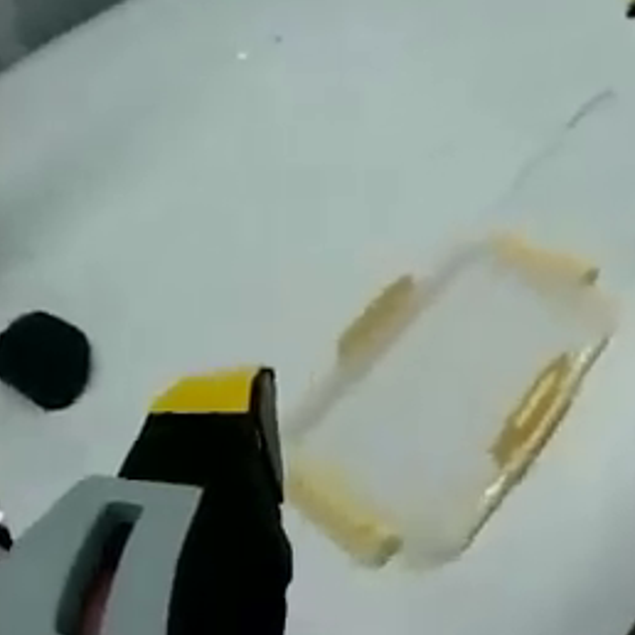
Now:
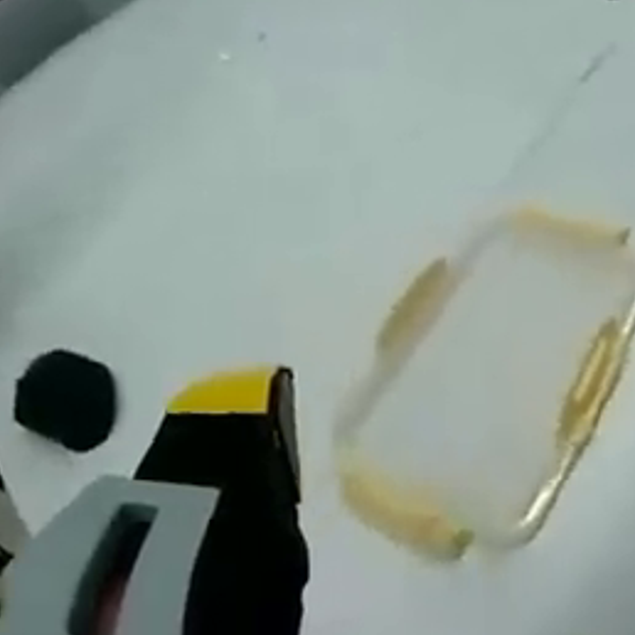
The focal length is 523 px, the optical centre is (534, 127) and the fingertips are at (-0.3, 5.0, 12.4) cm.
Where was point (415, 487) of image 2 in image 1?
[357, 492]
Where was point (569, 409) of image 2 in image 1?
[509, 435]
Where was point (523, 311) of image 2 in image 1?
[485, 335]
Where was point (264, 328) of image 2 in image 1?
[242, 321]
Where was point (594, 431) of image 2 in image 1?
[534, 458]
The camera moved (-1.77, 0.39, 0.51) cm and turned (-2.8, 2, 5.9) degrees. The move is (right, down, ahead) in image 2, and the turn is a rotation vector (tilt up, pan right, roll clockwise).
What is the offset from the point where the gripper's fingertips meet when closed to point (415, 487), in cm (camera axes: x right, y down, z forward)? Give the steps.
In image 1: (357, 492)
Lens distortion: too large to triangulate
Depth by eye ≈ 19.1 cm
Right of the camera ≈ -5.4 cm
Down from the camera ≈ 16.3 cm
Offset = (right, down, depth) - fingertips = (-5.4, 16.3, 19.1) - (-0.3, 5.0, 12.4) = (-5.1, 11.3, 6.7) cm
Would closing now pinch that exact spot? no
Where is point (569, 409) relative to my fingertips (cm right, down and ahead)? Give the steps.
In image 1: (509, 435)
Lens distortion: large, but it has little effect on this depth
Without the rotation = (509, 435) rotated by (2.8, -2, -5.9) degrees = (521, 404)
Shift in x = 521 - 569 = -48 px
Pixels from centre = 521 - 534 = -13 px
Depth = (focal length * move right - pixels from centre * move ahead) / shift = (523 * (-1.77) - (-13) * 0.51) / (-48) = (-925.71 - (-6.63)) / (-48) = -919.08 / (-48) = 19.1 cm
Right of the camera ≈ 1.4 cm
Down from the camera ≈ 11.5 cm
Offset = (right, down, depth) - fingertips = (1.4, 11.5, 19.1) - (-0.3, 5.0, 12.4) = (1.7, 6.5, 6.7) cm
Would closing now pinch that exact spot? no
